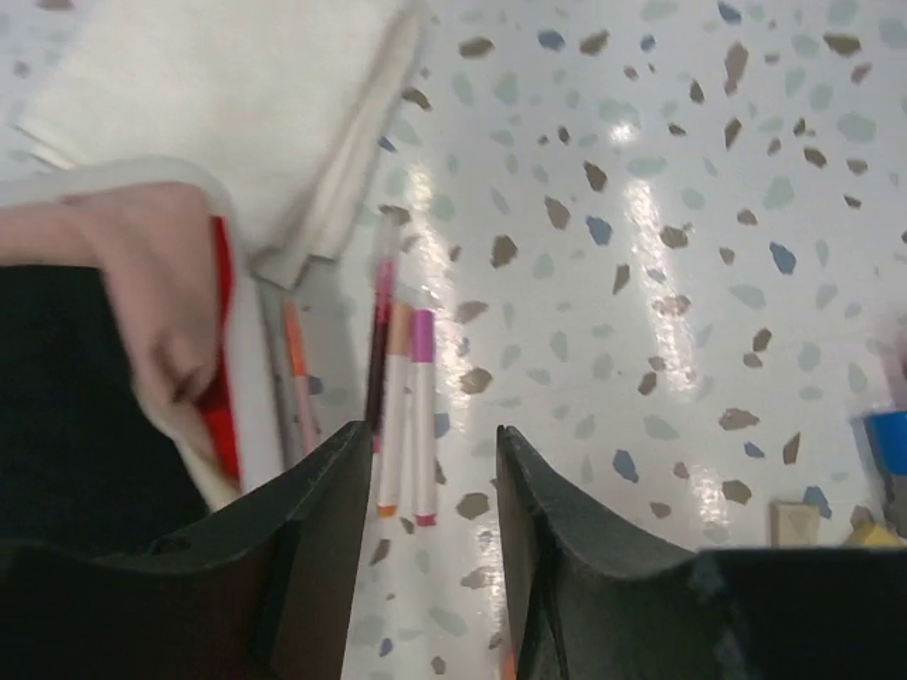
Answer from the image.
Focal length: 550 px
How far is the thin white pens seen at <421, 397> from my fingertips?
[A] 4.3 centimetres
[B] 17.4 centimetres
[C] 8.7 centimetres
B
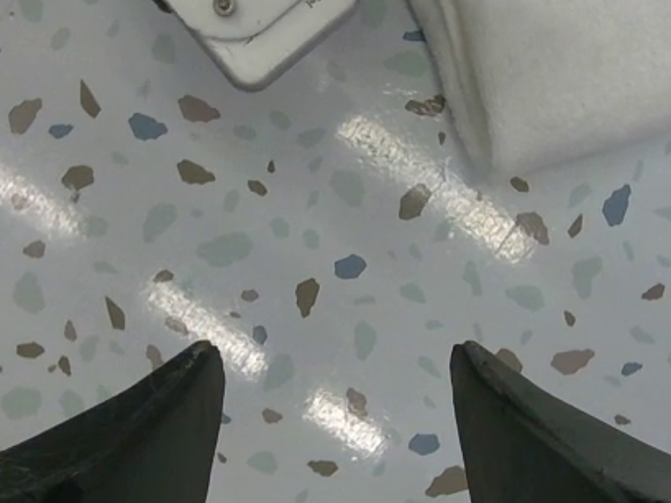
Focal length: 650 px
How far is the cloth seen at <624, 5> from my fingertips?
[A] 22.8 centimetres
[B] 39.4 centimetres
A
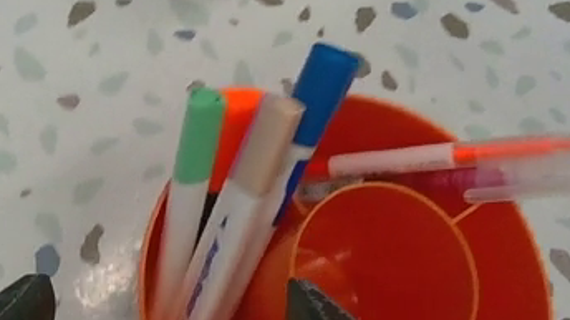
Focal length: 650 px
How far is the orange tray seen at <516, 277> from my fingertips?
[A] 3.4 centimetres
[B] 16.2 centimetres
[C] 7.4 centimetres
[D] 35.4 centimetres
B
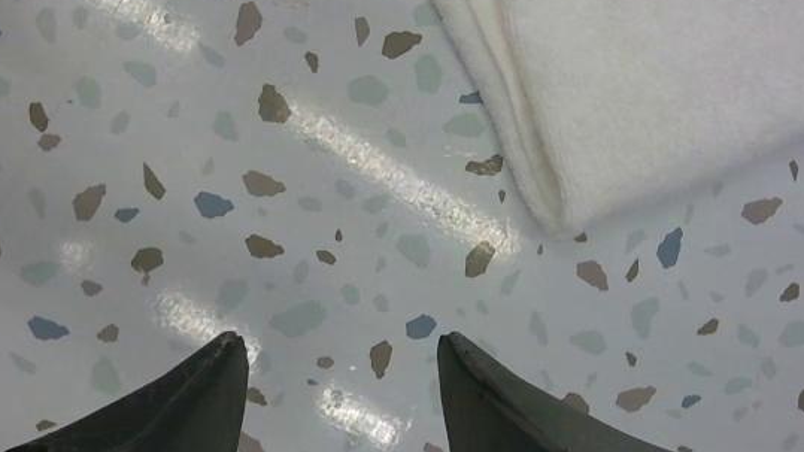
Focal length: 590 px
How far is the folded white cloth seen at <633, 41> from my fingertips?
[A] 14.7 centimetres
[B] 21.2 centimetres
B
